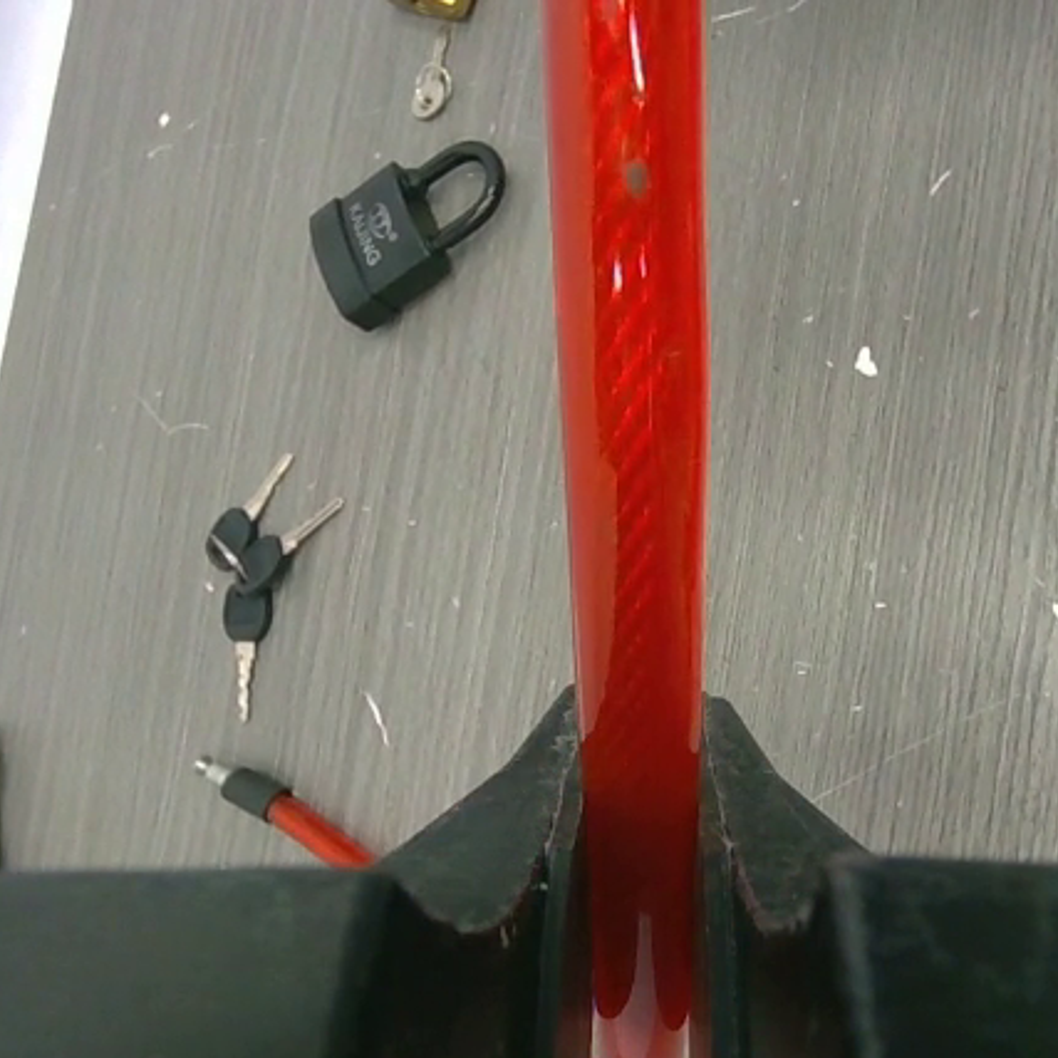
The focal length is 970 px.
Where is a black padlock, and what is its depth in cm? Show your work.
Position in the image: (380, 246)
Edges: (325, 283), (503, 170)
Apparent span = √((503 - 325)² + (283 - 170)²) = 211 px
True span ≈ 8.9 cm
Distance = focal length × true span / apparent span = 970 × 8.9 / 211 = 40.9 cm
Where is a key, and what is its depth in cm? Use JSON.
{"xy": [236, 531], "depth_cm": 44.9}
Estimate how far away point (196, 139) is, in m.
0.50
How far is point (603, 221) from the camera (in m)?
0.07
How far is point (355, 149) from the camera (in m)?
0.45
